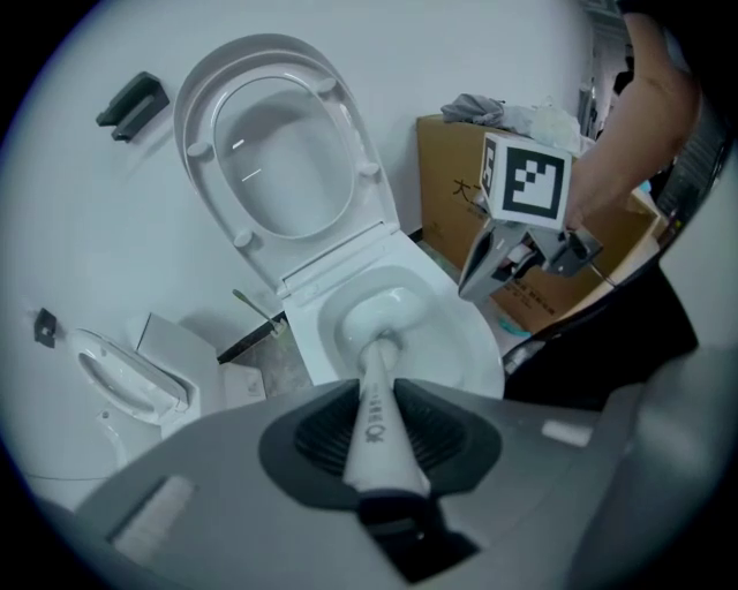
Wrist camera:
Depth estimate for pixel [441, 167], please.
Answer:
Close to 0.565 metres.
depth from camera for the handle @ [375, 405]
Answer:
Roughly 0.095 metres from the viewpoint.
Pixel [505, 219] or pixel [464, 330]: which one is nearer the camera?
Answer:
Should be pixel [505, 219].
If I'm looking through this camera, how far away is pixel [418, 294]?
Answer:
0.440 metres.
Now find how far pixel [418, 294] is from the handle @ [375, 405].
Answer:
roughly 0.371 metres
